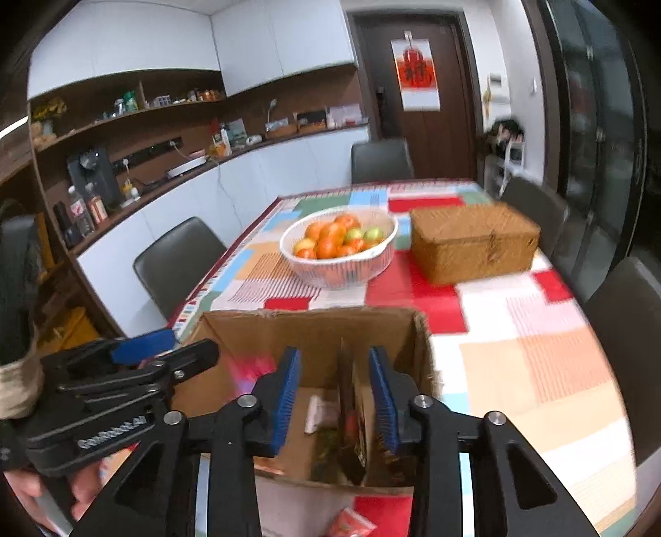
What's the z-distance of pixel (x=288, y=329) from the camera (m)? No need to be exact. around 0.25 m
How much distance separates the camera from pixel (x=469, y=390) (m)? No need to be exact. around 0.28 m
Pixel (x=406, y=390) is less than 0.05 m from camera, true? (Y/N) N
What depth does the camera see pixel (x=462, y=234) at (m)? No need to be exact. around 0.40 m
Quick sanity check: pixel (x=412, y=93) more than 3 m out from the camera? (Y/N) N
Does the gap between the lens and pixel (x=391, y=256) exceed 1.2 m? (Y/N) N
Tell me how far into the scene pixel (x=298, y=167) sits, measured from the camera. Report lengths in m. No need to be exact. around 1.79 m
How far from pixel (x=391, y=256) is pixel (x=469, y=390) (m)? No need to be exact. around 0.32 m
